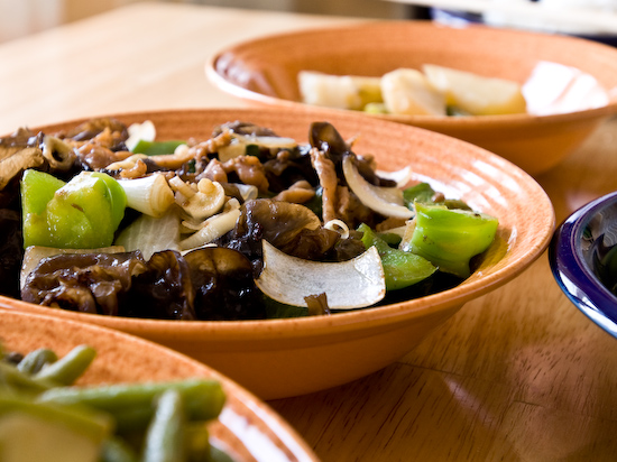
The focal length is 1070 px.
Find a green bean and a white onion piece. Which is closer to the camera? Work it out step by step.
Green bean: pixel (141, 399), depth: about 26.4 cm
White onion piece: pixel (322, 279), depth: about 38.1 cm
Compare the depths: 26.4 < 38.1
Closer: green bean
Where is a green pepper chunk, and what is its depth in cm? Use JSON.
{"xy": [71, 210], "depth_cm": 38.5}
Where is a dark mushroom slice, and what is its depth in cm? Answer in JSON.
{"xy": [223, 285], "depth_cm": 36.7}
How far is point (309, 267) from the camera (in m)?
0.386
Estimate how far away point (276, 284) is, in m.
0.371
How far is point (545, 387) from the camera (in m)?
0.382
